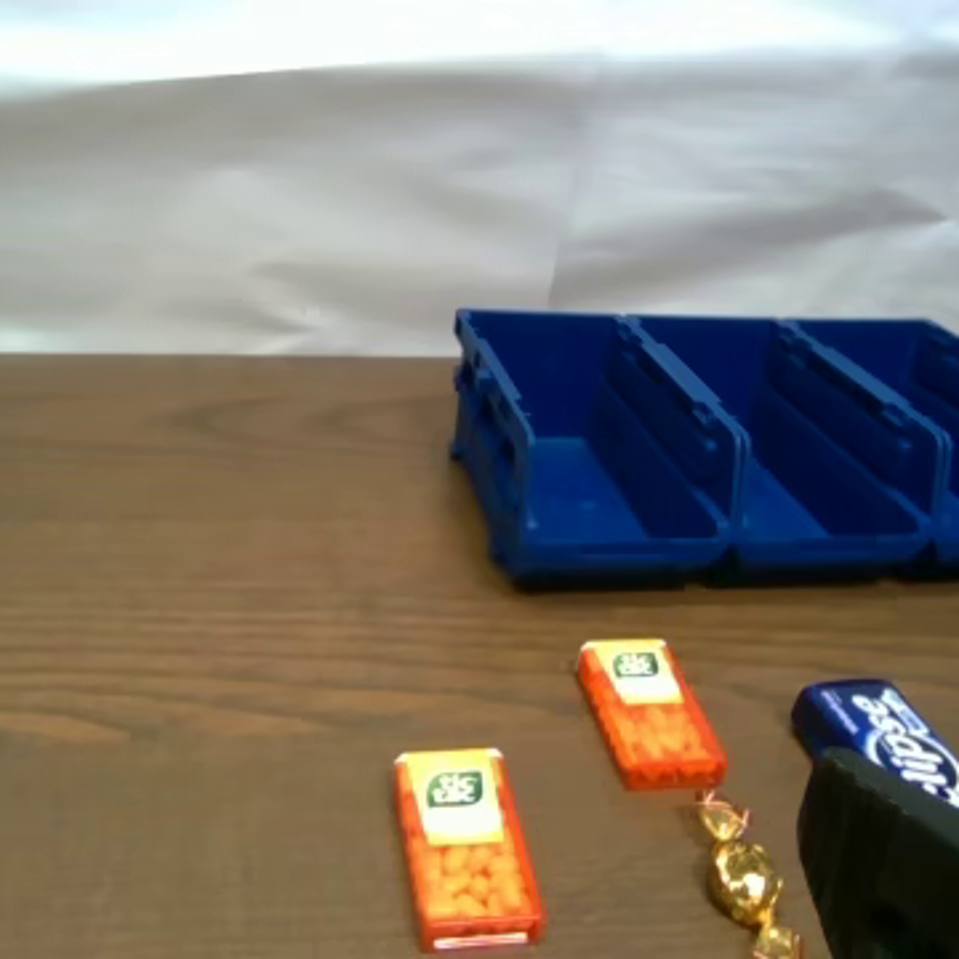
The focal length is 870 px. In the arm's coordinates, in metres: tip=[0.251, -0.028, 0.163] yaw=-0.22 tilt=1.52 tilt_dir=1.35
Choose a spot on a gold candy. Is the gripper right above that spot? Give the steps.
Gold candy: at (744, 880)
Where the gripper would land: below the image
Gap right in the image ≈ 0.124 m
Gap up in the image ≈ 0.117 m
Image right, in the arm's axes = (cos(yaw), sin(yaw)) = (cos(-0.22), sin(-0.22)) = (0.976, -0.218)
Image up, in the arm's axes = (-sin(yaw), cos(yaw)) = (0.218, 0.976)
Move = gap right × image right + gap up × image up = 0.124 × (0.976, -0.218) + 0.117 × (0.218, 0.976) = (0.147, 0.087) m
New position = tip + move = (0.251, -0.028) + (0.147, 0.087) = (0.398, 0.059) m
Length of the move = √(0.147² + 0.087²) = 0.171 m
Lined up (within 0.02 m)? 0.171 ≥ 0.02, so no
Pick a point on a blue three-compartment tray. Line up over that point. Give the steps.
Blue three-compartment tray: at (685, 443)
Where the gripper would land: below the image
Gap right in the image ≈ 0.138 m
Gap up in the image ≈ 0.312 m
Image right, in the arm's axes = (cos(yaw), sin(yaw)) = (cos(-0.22), sin(-0.22)) = (0.976, -0.218)
Image up, in the arm's axes = (-sin(yaw), cos(yaw)) = (0.218, 0.976)
Move = gap right × image right + gap up × image up = 0.138 × (0.976, -0.218) + 0.312 × (0.218, 0.976) = (0.203, 0.274) m
New position = tip + move = (0.251, -0.028) + (0.203, 0.274) = (0.454, 0.246) m
Length of the move = √(0.203² + 0.274²) = 0.341 m
Lined up already (within 0.02 m)? 0.341 ≥ 0.02, so no
